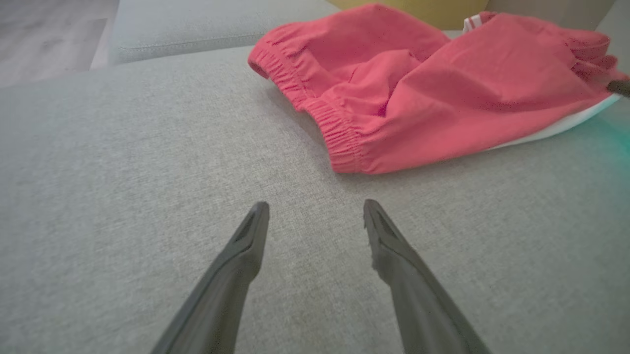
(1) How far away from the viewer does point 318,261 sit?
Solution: 121 millimeters.
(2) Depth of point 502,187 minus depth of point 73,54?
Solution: -1004 millimeters.
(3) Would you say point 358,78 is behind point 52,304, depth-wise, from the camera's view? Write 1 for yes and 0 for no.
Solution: 1
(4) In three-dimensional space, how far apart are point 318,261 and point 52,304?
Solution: 120 millimeters.
